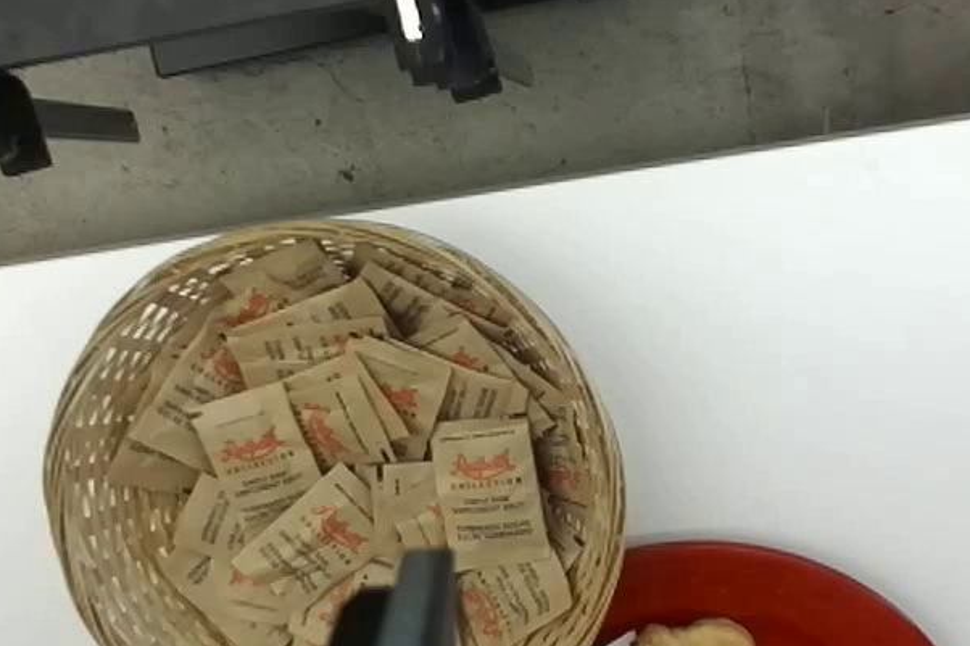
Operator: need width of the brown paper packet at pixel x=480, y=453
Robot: 0.044 m
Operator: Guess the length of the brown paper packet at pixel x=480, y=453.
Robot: 0.063 m
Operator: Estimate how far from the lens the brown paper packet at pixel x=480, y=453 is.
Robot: 0.505 m
